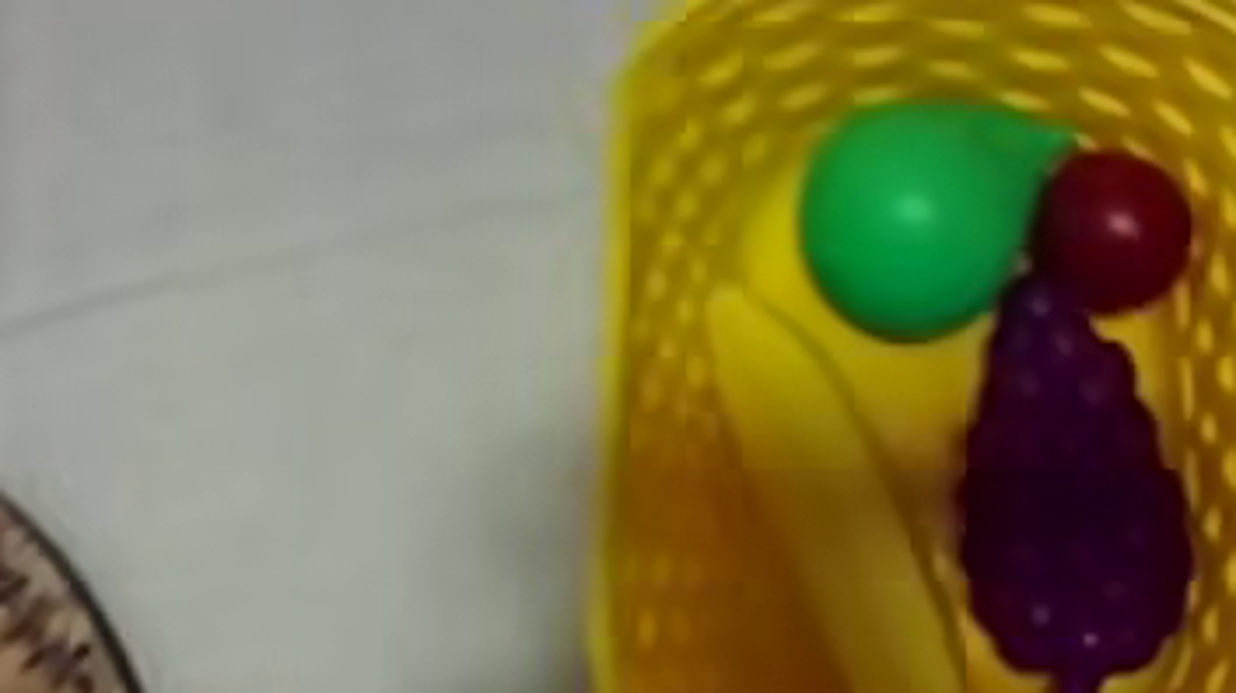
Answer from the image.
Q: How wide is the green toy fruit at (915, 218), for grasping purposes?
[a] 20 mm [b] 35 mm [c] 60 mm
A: c
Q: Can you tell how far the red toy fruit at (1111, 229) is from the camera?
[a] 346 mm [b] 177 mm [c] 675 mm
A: a
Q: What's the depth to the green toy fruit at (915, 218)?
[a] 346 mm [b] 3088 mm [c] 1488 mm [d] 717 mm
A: a
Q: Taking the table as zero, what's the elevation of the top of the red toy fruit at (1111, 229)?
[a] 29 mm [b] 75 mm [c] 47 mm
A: c
